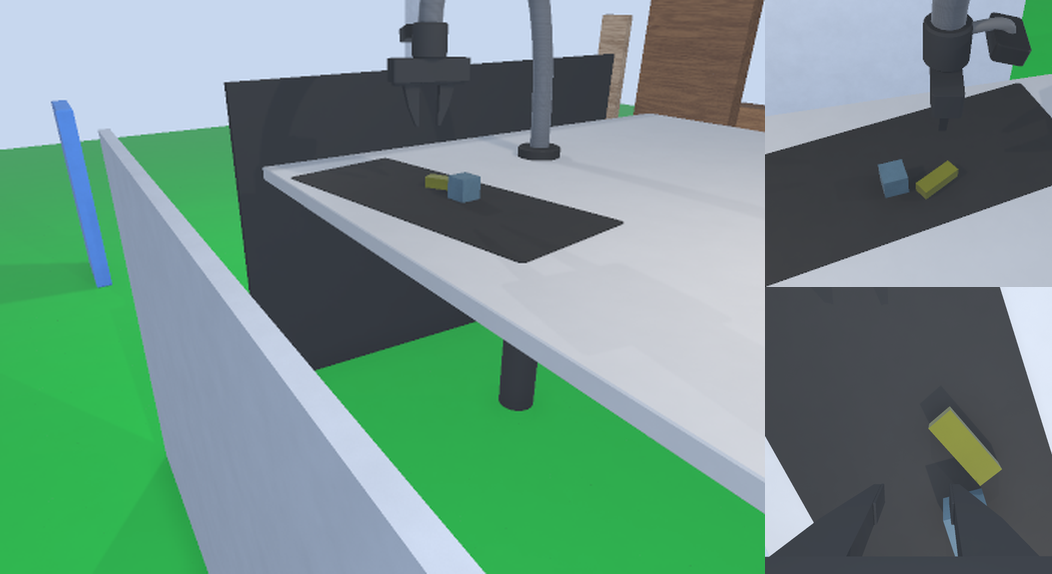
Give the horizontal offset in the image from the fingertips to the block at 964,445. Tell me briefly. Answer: Measured sideways from the fingers, the position of the block at 964,445 is 3.5 cm right.
